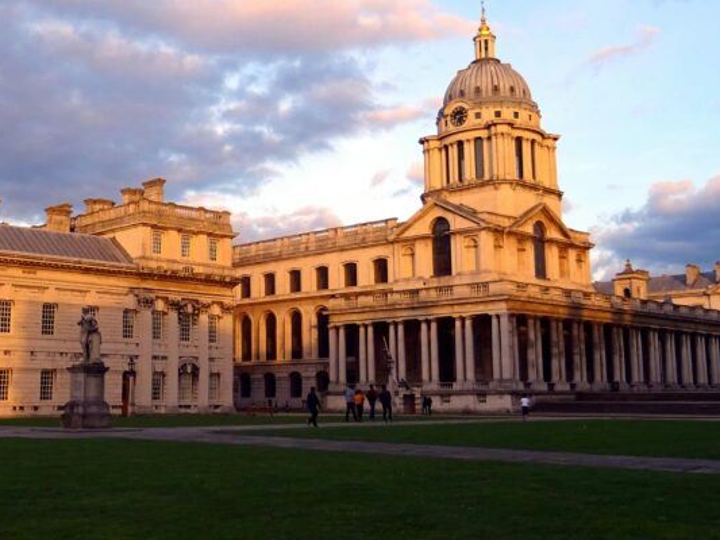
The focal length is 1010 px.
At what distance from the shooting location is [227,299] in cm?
6968

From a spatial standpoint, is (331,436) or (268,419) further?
(268,419)

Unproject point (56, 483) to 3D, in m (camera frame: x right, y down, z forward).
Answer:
(-5.11, 3.62, 16.61)

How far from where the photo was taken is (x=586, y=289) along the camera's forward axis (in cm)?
8149

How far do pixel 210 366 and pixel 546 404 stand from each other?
72.0 feet

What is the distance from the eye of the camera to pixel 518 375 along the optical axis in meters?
68.1

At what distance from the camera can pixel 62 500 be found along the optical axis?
14.5 metres

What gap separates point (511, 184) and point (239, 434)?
4987 cm

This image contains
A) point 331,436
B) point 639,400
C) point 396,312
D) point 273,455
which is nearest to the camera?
point 273,455

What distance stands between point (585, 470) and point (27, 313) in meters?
46.3

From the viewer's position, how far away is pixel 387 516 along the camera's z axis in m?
13.2

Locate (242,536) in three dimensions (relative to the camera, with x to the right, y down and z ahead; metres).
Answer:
(-1.35, 3.06, 11.57)

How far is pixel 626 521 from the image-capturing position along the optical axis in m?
12.8

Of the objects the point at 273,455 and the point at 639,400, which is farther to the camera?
the point at 639,400

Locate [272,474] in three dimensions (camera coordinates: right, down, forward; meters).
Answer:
(-1.62, 3.74, 18.46)

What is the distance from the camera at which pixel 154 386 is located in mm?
65034

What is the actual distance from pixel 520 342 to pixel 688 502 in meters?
56.5

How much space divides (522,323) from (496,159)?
15.5 metres

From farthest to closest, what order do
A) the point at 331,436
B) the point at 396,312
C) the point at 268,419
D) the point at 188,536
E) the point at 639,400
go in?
the point at 396,312 → the point at 639,400 → the point at 268,419 → the point at 331,436 → the point at 188,536

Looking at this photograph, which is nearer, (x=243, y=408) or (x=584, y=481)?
(x=584, y=481)

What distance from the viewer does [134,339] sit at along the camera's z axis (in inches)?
2506

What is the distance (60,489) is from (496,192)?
65.8 metres

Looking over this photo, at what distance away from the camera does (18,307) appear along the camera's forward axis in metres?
58.5
